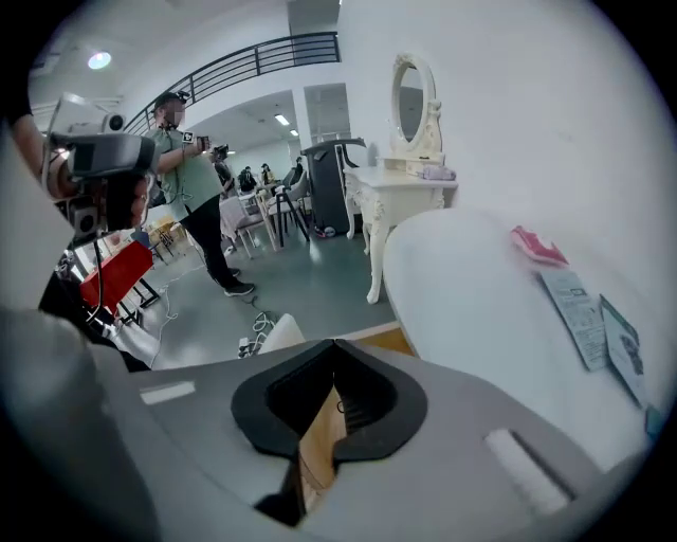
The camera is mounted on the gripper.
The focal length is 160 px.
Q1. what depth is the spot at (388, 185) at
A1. 62.2 centimetres.

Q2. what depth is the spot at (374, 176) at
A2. 80.5 centimetres.

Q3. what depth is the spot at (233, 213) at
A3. 179.8 centimetres.

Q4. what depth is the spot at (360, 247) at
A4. 166.5 centimetres.

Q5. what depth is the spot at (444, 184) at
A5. 62.3 centimetres.

